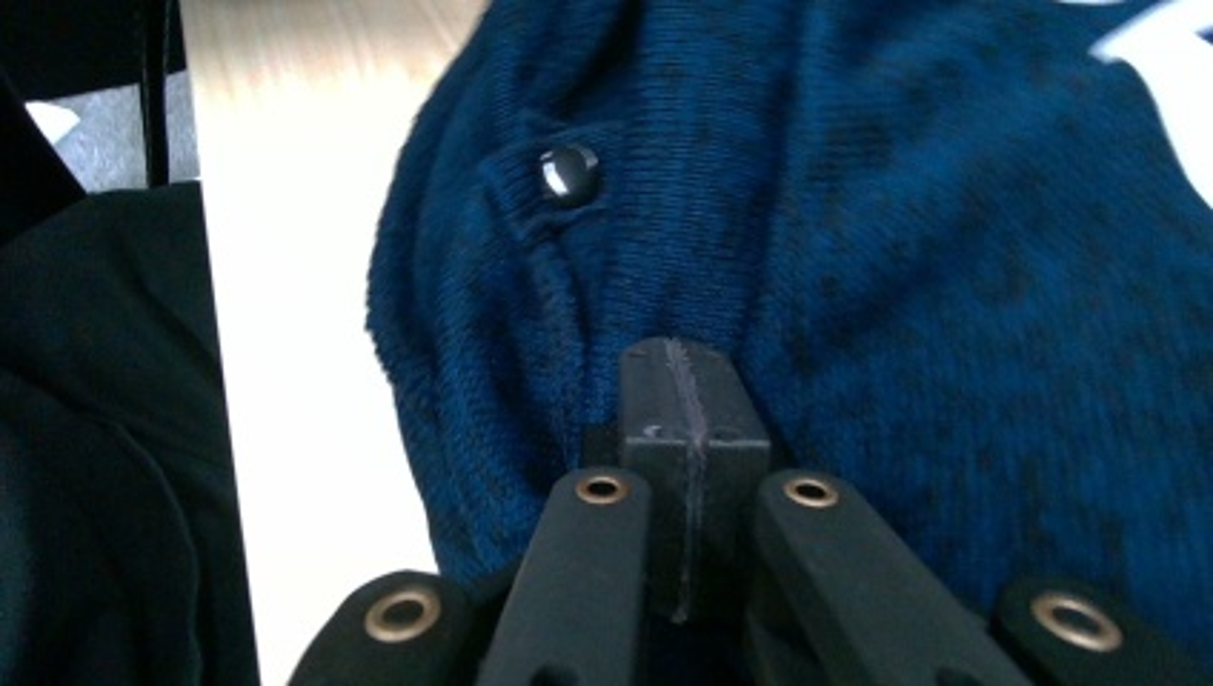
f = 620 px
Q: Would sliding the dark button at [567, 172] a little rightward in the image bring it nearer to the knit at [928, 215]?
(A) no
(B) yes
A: (B)
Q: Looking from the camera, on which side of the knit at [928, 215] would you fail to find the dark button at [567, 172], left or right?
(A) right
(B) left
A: (A)
